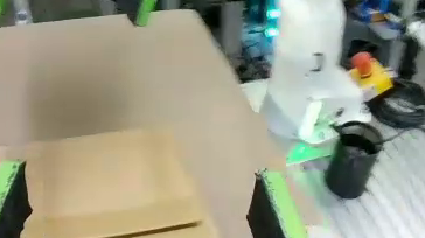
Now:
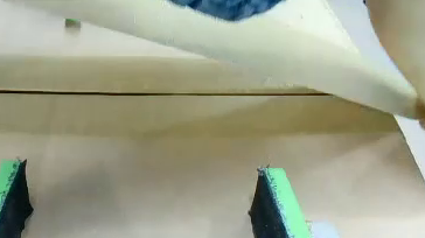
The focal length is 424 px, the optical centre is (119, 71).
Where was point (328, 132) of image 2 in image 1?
out of view
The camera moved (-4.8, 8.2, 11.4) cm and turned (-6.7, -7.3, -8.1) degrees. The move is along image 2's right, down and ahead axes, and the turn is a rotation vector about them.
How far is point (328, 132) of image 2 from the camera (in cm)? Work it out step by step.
Match in image 1: out of view, so can't triangulate
Depth by eye ≈ 16.6 cm
